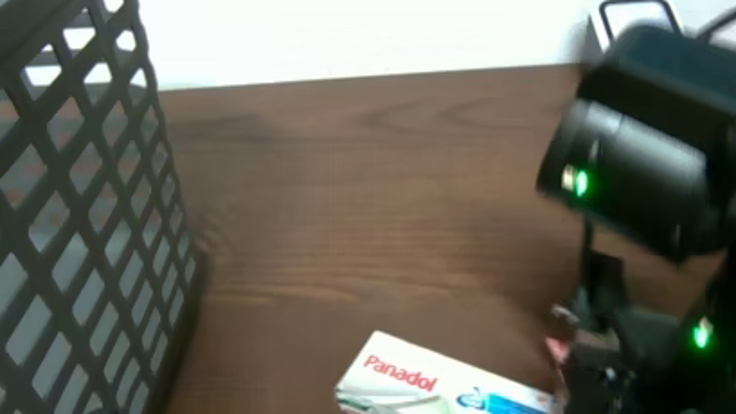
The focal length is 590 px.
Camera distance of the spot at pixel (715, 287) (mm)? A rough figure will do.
around 196 millimetres
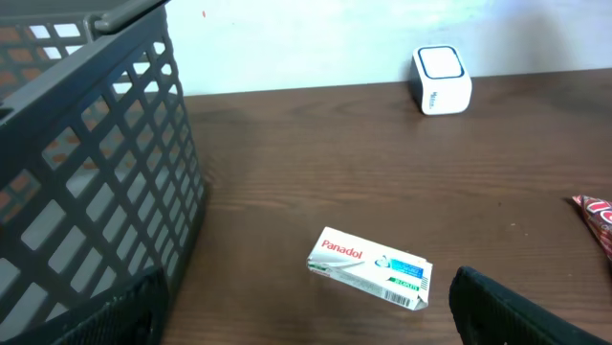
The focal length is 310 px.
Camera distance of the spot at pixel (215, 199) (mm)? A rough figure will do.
around 452 millimetres
